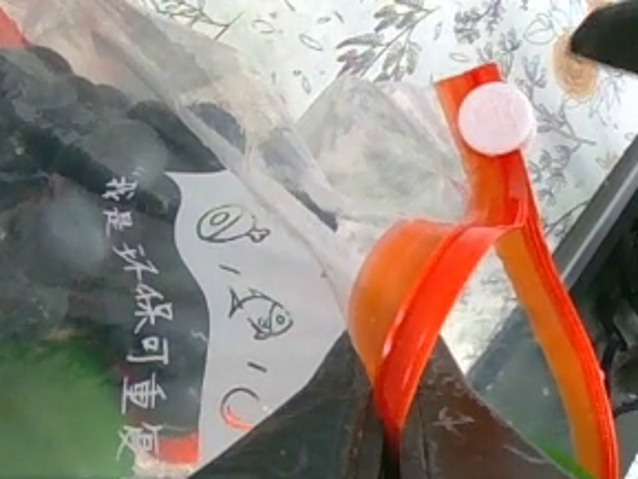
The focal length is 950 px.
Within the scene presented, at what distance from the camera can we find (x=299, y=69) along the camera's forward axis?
0.423 meters

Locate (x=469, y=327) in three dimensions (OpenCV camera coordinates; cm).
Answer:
(7.7, 4.4, 47.7)

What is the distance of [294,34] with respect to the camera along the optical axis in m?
0.422

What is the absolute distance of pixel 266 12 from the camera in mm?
413

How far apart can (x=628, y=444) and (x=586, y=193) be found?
14.8 centimetres

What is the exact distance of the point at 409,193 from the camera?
439 mm

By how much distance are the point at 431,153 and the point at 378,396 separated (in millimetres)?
351

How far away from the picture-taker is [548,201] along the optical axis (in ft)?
1.686

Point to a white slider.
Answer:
(493, 120)

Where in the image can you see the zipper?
[420, 288]

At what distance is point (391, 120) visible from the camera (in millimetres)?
446

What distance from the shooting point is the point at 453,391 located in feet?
0.350

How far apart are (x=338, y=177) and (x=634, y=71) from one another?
21.8 centimetres

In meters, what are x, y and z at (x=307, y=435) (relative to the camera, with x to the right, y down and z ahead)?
(-0.001, 0.019, 0.094)

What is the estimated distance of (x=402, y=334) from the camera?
0.117 metres
